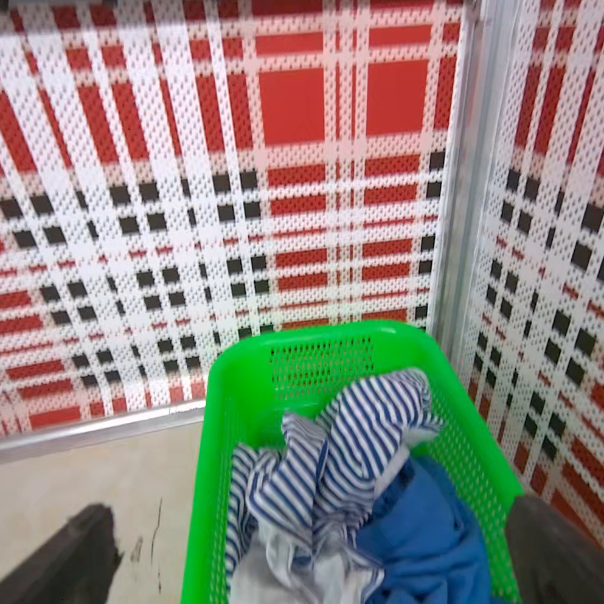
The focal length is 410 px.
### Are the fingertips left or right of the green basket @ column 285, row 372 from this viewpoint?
Right.

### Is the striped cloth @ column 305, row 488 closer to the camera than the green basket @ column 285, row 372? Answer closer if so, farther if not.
Closer.

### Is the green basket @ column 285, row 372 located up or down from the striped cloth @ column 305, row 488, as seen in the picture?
Up.

